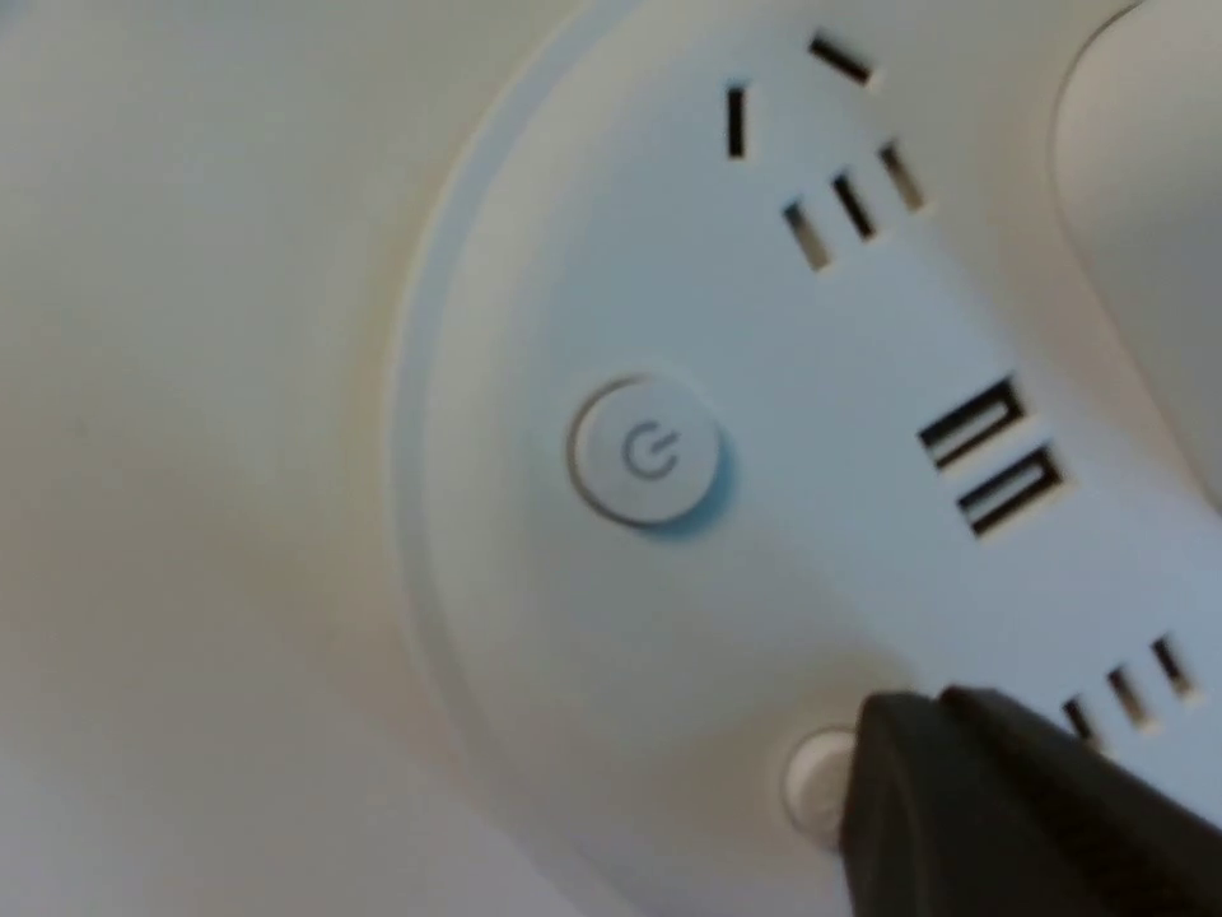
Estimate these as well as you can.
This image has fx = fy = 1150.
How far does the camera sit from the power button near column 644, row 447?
115mm
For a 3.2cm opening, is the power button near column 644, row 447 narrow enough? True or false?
true
